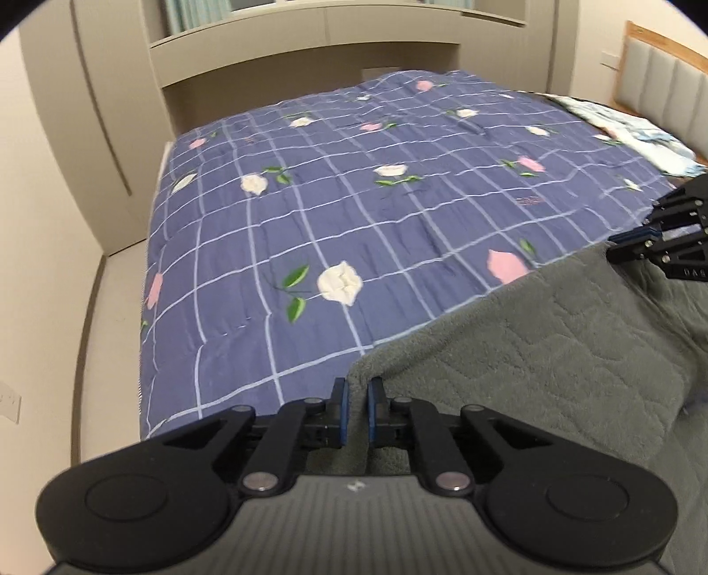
camera to the blue checked floral quilt @ (398, 212) longer than camera to the spot at (275, 308)? (yes/no)
yes
How much is the distance from the blue checked floral quilt @ (398, 212) to the spot at (236, 430)? No need to be exact. Say it as you would aloud.
thirteen inches
Looking at this photo, what's the depth of the spot at (364, 224)? No need to be exact. Say it as you would aloud.
fourteen inches
Checking: how far is the spot at (546, 180) from the spot at (375, 27)? No need to be exact. Say it as you would aloud.
forty-seven inches
